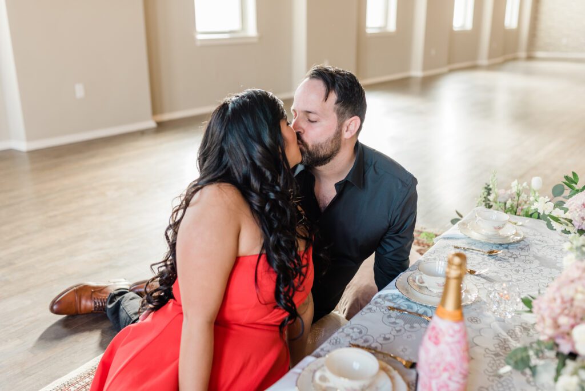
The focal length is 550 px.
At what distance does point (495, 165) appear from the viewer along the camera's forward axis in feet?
16.9

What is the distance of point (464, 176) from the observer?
188 inches

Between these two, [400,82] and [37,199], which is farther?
[400,82]

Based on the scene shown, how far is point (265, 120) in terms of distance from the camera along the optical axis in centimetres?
127

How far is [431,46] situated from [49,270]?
11.2 m

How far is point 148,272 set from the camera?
9.73ft

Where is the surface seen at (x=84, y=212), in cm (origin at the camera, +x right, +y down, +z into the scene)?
(-144, 12, 384)

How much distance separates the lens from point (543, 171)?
493 centimetres

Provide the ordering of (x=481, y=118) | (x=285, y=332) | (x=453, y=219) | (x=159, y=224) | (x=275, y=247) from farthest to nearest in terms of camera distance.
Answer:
(x=481, y=118) → (x=159, y=224) → (x=453, y=219) → (x=285, y=332) → (x=275, y=247)

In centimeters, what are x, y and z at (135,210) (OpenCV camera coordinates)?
(-110, 11, 390)

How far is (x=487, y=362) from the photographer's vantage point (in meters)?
1.08

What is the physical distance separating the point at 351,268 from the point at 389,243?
177 mm

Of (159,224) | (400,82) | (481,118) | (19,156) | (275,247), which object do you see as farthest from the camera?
(400,82)

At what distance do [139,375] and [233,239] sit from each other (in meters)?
0.39

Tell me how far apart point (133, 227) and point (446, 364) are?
3044 mm

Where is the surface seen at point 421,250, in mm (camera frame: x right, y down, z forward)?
(757, 322, 3240)

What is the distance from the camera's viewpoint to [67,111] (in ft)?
18.9

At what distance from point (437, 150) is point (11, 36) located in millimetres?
4255

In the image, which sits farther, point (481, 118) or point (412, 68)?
point (412, 68)

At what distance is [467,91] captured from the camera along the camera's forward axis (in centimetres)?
989

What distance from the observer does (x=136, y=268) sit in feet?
9.87

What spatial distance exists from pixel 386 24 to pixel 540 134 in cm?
571

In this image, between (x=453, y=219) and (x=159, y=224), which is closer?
(x=453, y=219)
